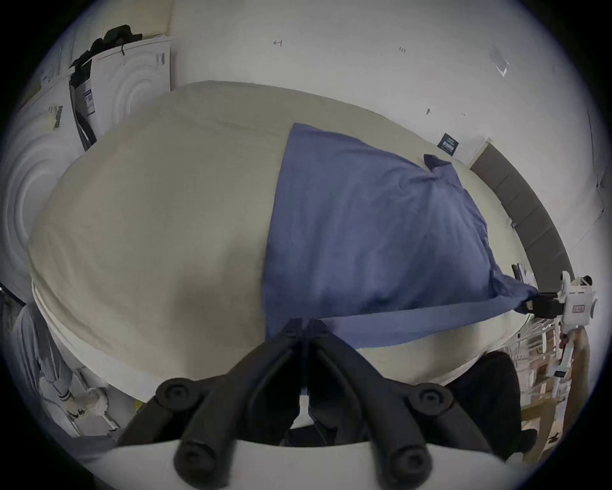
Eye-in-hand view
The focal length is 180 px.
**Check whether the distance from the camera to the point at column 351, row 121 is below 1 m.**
Yep

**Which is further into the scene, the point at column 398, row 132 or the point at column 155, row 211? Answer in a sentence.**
The point at column 398, row 132 sits farther back.

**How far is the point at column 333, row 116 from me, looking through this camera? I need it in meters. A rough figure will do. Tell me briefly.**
0.51 m.

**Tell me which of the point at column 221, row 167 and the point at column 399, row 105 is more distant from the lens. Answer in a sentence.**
The point at column 399, row 105 is farther.

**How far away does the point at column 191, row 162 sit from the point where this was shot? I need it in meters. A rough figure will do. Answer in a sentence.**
It's about 0.24 m away.

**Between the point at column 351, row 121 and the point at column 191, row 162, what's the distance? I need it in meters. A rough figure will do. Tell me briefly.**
Close to 0.55 m.

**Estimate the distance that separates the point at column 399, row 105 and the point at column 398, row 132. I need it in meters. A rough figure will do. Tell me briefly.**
Somewhere around 0.37 m.

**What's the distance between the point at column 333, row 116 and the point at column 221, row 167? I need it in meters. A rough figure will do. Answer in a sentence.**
It's about 0.47 m.

